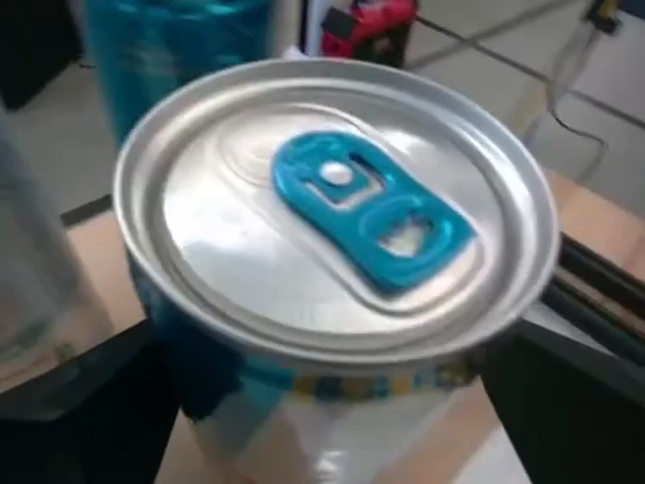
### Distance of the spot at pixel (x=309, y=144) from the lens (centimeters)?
about 8.1 cm

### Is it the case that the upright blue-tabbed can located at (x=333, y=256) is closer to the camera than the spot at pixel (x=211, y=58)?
yes

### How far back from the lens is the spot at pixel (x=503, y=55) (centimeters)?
about 229.6 cm

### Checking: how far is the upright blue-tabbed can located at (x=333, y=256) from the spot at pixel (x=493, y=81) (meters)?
about 2.339 m

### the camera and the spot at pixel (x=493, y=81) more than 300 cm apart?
no

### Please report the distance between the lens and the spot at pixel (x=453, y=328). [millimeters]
about 69 mm

